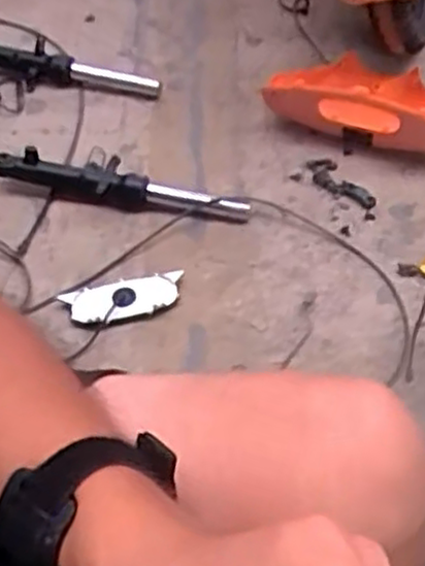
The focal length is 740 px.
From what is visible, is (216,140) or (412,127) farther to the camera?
(216,140)

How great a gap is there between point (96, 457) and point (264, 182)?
0.786 meters

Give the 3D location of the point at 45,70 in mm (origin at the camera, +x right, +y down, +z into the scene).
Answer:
(-257, -331, 1178)

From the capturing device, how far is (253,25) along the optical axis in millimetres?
1342

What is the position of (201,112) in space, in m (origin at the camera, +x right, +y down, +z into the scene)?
(-0.016, -0.270, 1.174)

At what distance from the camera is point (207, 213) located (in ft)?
3.322

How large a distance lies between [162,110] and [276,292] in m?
0.400

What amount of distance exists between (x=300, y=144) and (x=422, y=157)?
7.20 inches

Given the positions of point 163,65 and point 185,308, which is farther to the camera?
point 163,65

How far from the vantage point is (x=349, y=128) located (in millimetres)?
1067

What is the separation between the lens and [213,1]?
4.286 ft

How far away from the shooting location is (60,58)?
46.30 inches

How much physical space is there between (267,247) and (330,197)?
0.428ft

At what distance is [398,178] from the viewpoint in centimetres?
104.8

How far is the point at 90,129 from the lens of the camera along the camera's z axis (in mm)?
1134

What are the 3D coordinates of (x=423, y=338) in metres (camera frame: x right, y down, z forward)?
(0.256, 0.067, 0.877)

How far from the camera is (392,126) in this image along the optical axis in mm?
1033

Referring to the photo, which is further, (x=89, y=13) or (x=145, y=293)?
(x=89, y=13)

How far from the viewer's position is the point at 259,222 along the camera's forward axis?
100.3 cm

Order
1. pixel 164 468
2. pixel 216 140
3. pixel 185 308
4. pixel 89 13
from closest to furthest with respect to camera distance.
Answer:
pixel 164 468 → pixel 185 308 → pixel 216 140 → pixel 89 13

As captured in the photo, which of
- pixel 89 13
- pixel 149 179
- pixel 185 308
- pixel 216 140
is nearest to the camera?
pixel 185 308

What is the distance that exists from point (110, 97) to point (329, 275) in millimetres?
469

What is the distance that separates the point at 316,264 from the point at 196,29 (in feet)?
1.806
